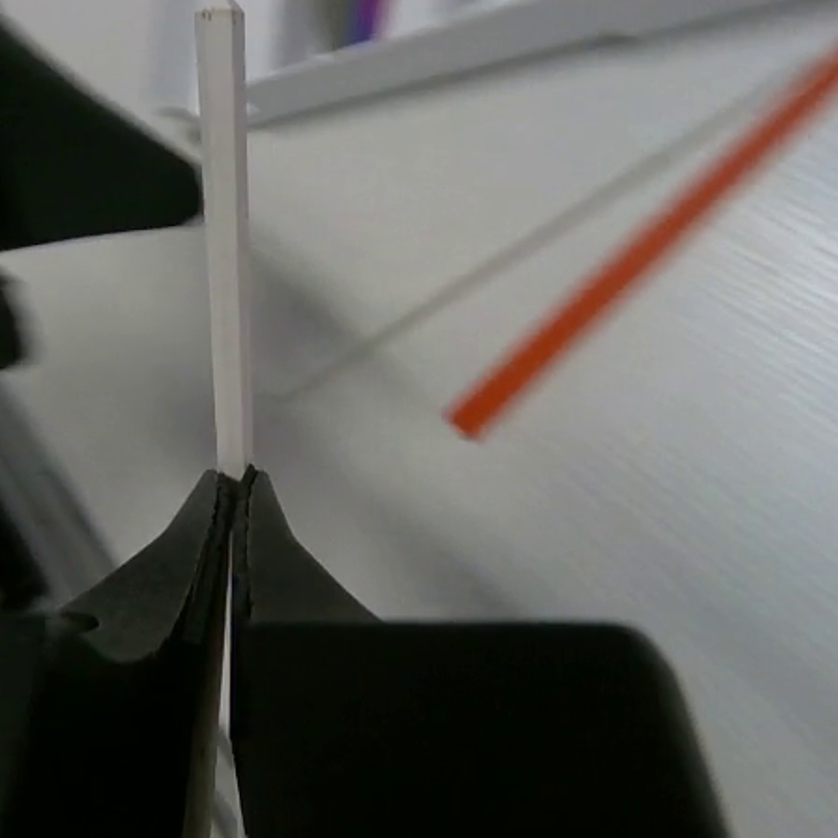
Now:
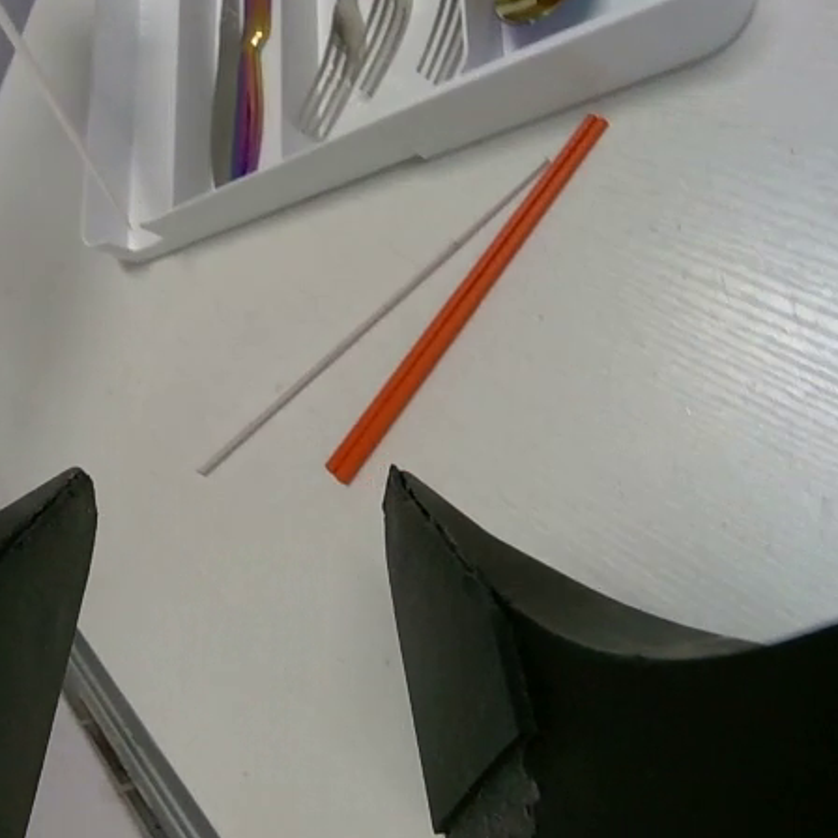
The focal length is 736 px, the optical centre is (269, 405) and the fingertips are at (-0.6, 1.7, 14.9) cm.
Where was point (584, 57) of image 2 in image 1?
out of view
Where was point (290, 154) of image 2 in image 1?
[438, 15]
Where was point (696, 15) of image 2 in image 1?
out of view
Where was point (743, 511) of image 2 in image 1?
out of view
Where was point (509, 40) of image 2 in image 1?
out of view
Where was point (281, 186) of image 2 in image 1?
[419, 57]
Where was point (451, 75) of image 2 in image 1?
out of view
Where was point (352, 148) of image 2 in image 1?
[518, 22]
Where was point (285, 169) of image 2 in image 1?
[426, 39]
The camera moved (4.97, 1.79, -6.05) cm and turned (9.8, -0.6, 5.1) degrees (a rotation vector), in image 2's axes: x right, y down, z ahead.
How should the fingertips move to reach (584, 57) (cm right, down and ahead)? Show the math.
Same point in image 1: out of view, so can't triangulate
Depth by eye ≈ 27.0 cm
Right of the camera ≈ 11.7 cm
Down from the camera ≈ -13.0 cm
Offset = (right, down, depth) - fingertips = (11.7, -13.0, 27.0) - (-0.6, 1.7, 14.9) = (12.3, -14.7, 12.1) cm
Between the fingers? no
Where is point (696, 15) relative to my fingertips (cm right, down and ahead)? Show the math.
Same point in image 1: out of view, so can't triangulate
Depth by eye ≈ 24.9 cm
Right of the camera ≈ 14.7 cm
Down from the camera ≈ -13.4 cm
Offset = (right, down, depth) - fingertips = (14.7, -13.4, 24.9) - (-0.6, 1.7, 14.9) = (15.3, -15.1, 10.0) cm
Between the fingers? no
